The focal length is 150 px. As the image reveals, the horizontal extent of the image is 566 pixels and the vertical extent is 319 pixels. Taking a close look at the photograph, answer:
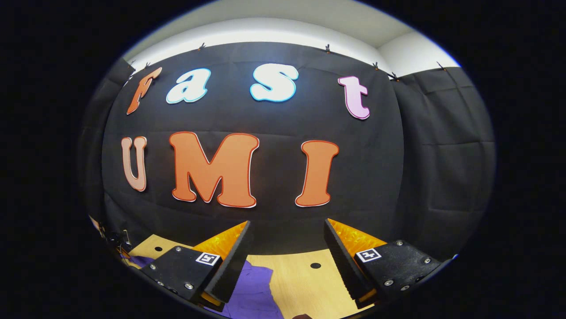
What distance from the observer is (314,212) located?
56.2 centimetres

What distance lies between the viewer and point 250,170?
0.482 meters

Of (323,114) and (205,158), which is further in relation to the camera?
(323,114)

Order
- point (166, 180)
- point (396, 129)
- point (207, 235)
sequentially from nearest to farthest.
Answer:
point (166, 180) < point (207, 235) < point (396, 129)

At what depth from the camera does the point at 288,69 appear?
0.478 meters

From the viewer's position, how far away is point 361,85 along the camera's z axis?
54.4cm

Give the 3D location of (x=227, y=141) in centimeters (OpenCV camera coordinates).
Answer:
(-19.2, -8.1, 45.0)

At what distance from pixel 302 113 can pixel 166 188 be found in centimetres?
64.9

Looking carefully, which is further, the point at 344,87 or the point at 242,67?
the point at 344,87

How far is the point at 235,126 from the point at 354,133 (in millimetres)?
485

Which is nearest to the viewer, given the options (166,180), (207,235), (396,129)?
(166,180)

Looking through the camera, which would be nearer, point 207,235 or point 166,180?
point 166,180

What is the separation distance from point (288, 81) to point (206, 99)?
33.0cm

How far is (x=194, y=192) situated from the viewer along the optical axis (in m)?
0.453

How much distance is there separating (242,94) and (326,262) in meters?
0.955

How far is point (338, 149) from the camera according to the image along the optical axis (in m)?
0.537

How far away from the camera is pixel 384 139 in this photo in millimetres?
584

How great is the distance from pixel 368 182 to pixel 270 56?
80.2 centimetres

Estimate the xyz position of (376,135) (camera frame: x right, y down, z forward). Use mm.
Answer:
(447, -150, 574)

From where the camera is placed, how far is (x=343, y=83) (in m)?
0.523

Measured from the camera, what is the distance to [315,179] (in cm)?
53.5

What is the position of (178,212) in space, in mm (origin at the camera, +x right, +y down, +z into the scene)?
(-460, 245, 458)

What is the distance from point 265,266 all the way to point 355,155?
2.406 ft
